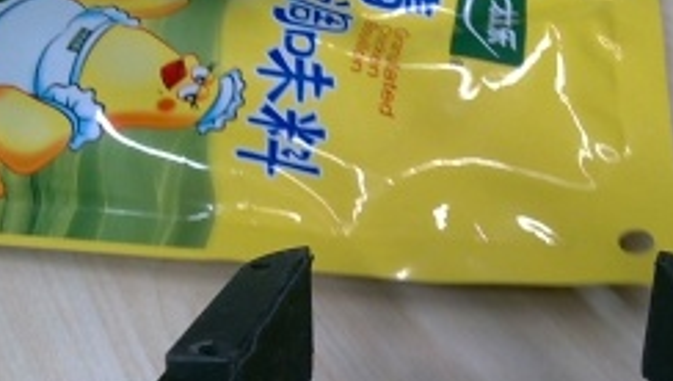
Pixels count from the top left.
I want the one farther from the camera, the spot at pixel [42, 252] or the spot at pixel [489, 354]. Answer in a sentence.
Looking at the spot at pixel [42, 252] and the spot at pixel [489, 354], the one further back is the spot at pixel [42, 252].
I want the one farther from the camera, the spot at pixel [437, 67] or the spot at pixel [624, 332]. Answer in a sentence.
Looking at the spot at pixel [437, 67] and the spot at pixel [624, 332], the one further back is the spot at pixel [437, 67].
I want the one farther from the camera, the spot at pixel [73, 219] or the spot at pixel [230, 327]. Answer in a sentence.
Looking at the spot at pixel [73, 219] and the spot at pixel [230, 327], the one further back is the spot at pixel [73, 219].
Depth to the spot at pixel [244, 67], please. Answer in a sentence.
The image puts the spot at pixel [244, 67] at a depth of 15.6 centimetres.
